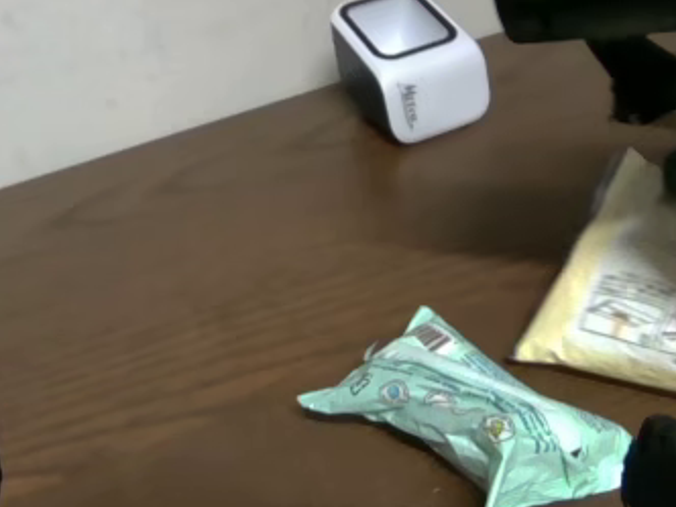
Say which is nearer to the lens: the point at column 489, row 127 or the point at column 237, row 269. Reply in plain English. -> Weighing the point at column 489, row 127 against the point at column 237, row 269 for camera distance, the nearer is the point at column 237, row 269.
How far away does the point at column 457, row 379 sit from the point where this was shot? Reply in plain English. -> From the viewpoint of this photo, the point at column 457, row 379 is 27.0 centimeters away.
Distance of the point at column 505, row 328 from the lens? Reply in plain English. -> In camera coordinates, the point at column 505, row 328 has a depth of 33.7 centimeters.
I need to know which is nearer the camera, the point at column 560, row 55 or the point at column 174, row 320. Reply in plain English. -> Comparing the point at column 560, row 55 with the point at column 174, row 320, the nearer to the camera is the point at column 174, row 320.
